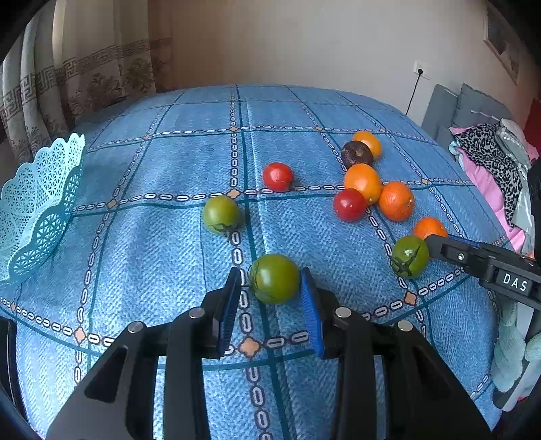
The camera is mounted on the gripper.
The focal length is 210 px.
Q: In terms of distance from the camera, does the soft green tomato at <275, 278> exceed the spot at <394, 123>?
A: no
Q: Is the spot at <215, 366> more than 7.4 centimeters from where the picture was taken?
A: yes
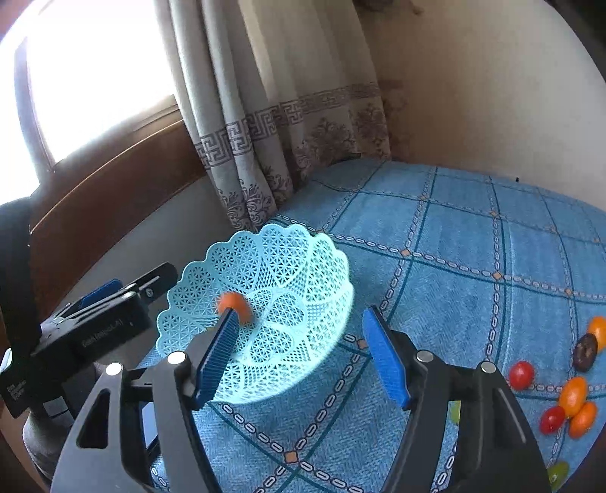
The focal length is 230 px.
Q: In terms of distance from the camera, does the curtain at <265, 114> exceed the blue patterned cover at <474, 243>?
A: yes
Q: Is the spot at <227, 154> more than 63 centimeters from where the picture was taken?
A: no
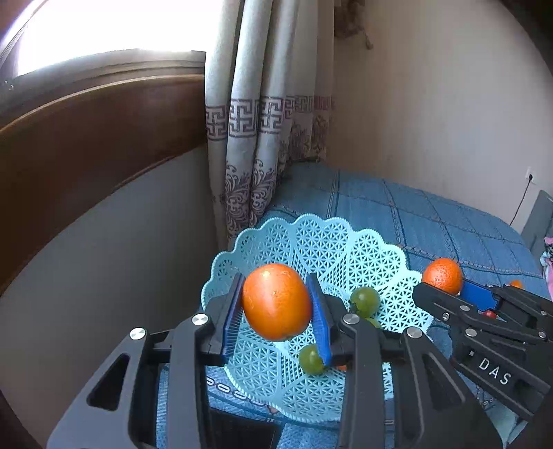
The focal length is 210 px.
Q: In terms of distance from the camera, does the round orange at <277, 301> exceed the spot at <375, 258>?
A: no
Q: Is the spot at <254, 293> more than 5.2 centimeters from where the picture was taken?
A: yes
